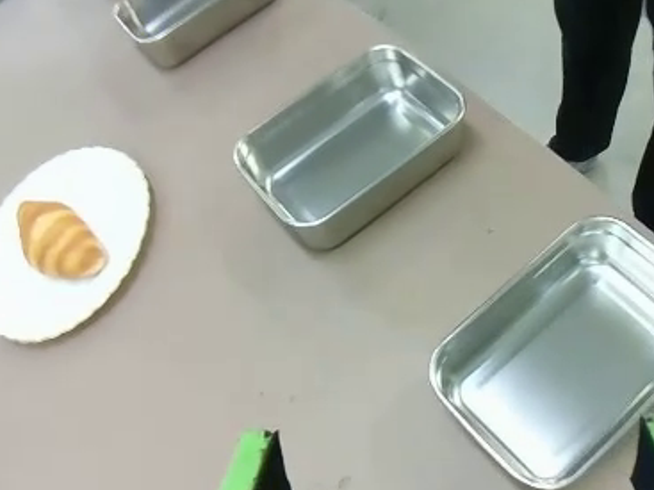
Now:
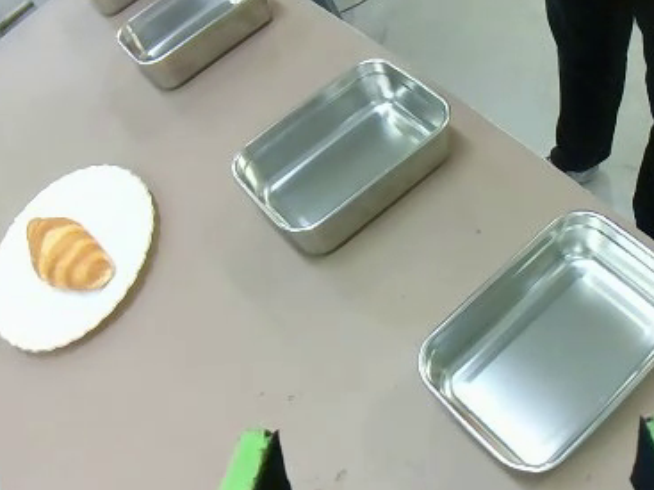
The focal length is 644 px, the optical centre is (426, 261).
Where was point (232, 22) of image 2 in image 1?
[235, 0]
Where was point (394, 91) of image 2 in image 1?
[405, 79]
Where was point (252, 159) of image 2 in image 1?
[254, 146]
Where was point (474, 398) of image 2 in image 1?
[484, 407]
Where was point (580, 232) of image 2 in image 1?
[598, 238]
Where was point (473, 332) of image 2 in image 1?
[485, 338]
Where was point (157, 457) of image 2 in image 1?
[151, 457]
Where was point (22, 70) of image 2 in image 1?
[14, 43]
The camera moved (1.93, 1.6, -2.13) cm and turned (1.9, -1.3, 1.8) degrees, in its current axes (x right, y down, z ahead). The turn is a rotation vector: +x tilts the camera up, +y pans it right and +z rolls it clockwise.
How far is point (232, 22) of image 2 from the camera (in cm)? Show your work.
Match in image 1: (235, 0)
Lens distortion: too large to triangulate
Depth by eye: about 70.1 cm
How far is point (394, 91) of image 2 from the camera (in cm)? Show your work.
Match in image 1: (405, 79)
Lens distortion: small
Without the rotation = (405, 79) rotated by (-1.9, 1.3, -1.8) degrees = (414, 102)
Shift in x = 414 - 394 = 20 px
Pixels from centre = 414 - 426 = -12 px
Depth = (focal length * move right - pixels from centre * move ahead) / shift = (644 * 1.93 - (-12) * (-2.13)) / 20 = (1242.92 - 25.56) / 20 = 1217.36 / 20 = 60.9 cm
